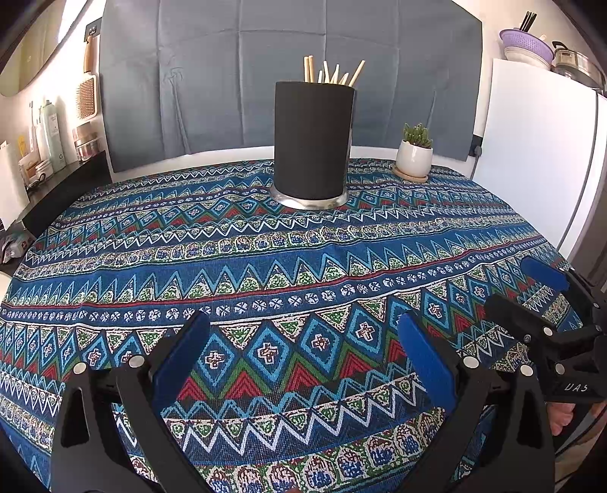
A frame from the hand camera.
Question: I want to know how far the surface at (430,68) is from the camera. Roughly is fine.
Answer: 46 cm.

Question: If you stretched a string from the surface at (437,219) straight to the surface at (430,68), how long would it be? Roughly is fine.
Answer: It's about 54 cm.

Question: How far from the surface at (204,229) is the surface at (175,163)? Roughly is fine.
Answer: Roughly 38 cm in a straight line.

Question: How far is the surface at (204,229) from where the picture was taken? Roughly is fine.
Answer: Maybe 26 cm.

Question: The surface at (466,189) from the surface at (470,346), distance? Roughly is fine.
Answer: I get 46 cm.

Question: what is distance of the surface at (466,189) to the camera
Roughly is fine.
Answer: 45 cm from the camera.

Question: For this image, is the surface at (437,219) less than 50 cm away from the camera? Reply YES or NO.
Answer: YES

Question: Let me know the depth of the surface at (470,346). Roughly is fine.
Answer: Somewhere near 14 cm.

